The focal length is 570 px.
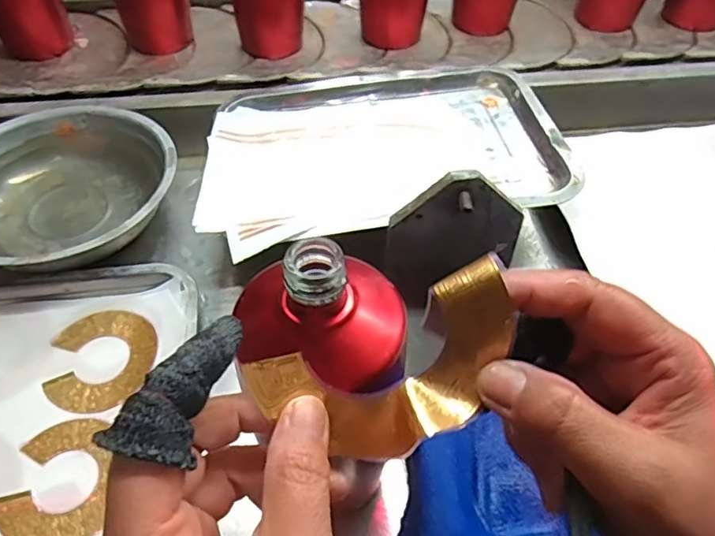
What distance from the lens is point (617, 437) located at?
0.596 ft

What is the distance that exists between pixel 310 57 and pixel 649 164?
0.388m

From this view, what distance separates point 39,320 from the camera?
44.7cm

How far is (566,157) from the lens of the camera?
1.633 ft

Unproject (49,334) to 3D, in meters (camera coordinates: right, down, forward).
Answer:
(-0.238, 0.051, 0.442)

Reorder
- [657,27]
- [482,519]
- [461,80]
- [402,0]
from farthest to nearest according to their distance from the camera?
[657,27], [402,0], [461,80], [482,519]

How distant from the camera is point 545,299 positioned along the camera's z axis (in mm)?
198

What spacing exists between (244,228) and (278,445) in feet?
0.921

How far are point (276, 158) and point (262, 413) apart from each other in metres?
0.354

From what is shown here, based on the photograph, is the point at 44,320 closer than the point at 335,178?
Yes

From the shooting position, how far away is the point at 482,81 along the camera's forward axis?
23.20 inches

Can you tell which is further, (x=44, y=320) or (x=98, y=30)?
(x=98, y=30)

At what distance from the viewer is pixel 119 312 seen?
0.453 meters

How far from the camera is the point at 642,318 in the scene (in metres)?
0.196

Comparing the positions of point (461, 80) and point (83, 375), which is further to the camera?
point (461, 80)

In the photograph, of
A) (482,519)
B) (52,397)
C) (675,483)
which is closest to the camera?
(675,483)

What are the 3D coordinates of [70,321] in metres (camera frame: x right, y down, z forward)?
(-0.226, 0.042, 0.450)

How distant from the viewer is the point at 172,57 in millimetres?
660

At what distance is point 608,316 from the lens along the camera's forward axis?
19.6 centimetres

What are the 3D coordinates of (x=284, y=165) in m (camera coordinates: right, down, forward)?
(-0.066, -0.093, 0.521)

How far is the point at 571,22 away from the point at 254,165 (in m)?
0.484

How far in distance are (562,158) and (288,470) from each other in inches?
15.88

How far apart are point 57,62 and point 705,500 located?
730 millimetres
